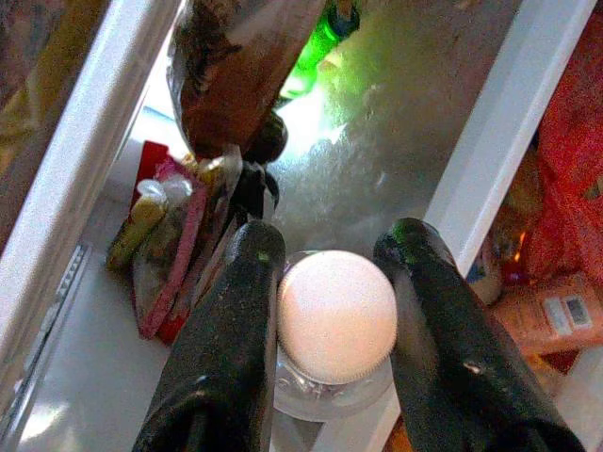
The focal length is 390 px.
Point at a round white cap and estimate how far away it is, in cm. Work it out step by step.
Position in the image: (337, 315)
Edge pixels: (336, 250), (336, 383)
Size in pixels = 383 − 250 = 133 px
True size ≈ 2.7 cm
Distance from the camera = focal length × true size ÷ size in pixels = 390 × 2.7 ÷ 133 = 7.9 cm
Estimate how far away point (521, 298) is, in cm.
30.8
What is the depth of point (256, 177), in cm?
37.8
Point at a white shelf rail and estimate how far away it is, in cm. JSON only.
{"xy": [490, 160], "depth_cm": 18.4}
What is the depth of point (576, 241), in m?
0.283
